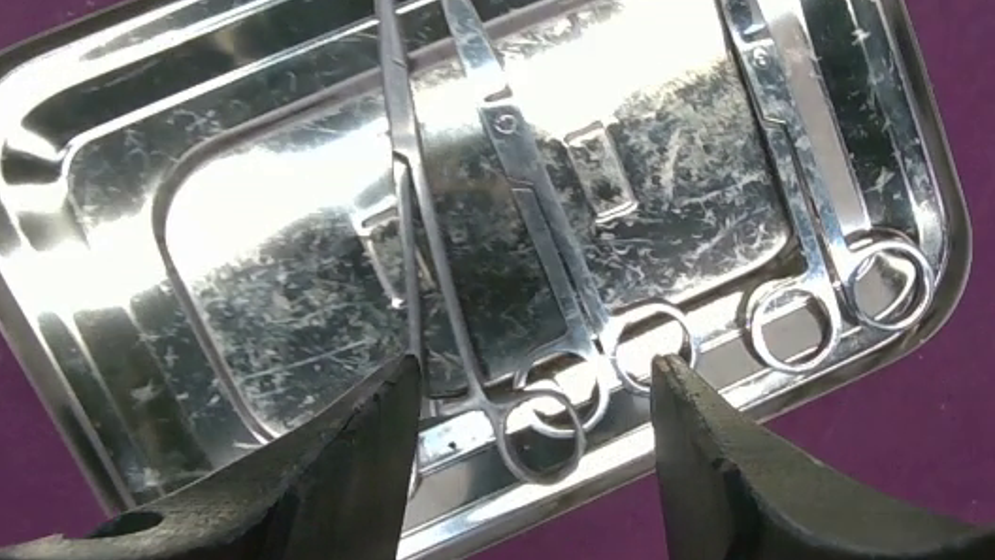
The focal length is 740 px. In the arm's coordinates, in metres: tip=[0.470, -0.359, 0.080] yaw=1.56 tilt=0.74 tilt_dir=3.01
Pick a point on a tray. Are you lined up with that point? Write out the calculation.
Tray: pixel (76, 330)
Going straight down, the gripper lands at: (523, 307)
Gap right in the image ≈ -0.116 m
Gap up in the image ≈ -0.004 m
Image right, in the arm's axes = (cos(yaw), sin(yaw)) = (cos(1.56), sin(1.56)) = (0.011, 1.000)
Image up, in the arm's axes = (-sin(yaw), cos(yaw)) = (-1.000, 0.011)
Move = gap right × image right + gap up × image up = -0.116 × (0.011, 1.000) + (-0.004) × (-1.000, 0.011) = (0.003, -0.116) m
New position = tip + move = (0.470, -0.359) + (0.003, -0.116) = (0.473, -0.475) m
Distance to move = √(0.003² + (-0.116)²) = 0.116 m
Lined up (within 0.02 m)? 0.116 ≥ 0.02, so no
